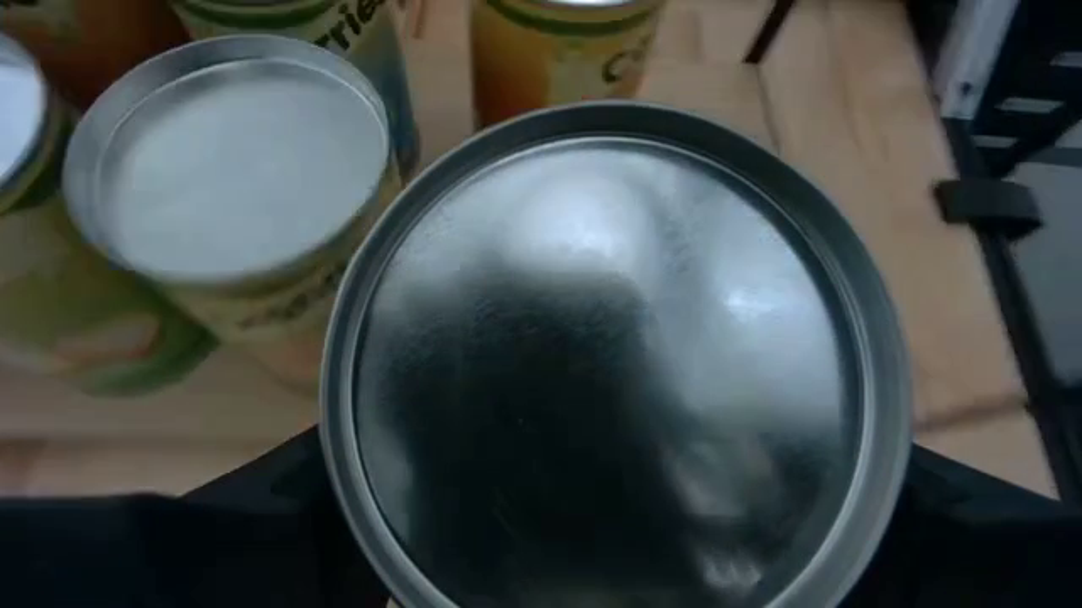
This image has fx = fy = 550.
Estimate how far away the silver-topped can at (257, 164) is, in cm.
13.2
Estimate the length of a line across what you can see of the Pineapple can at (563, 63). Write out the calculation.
True span ≈ 5.8 cm
Edges: (472, 63), (644, 63)
Apparent span = 644 - 472 = 172 px
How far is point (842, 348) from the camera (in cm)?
7.1
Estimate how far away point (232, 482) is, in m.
0.062
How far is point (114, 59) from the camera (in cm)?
16.6
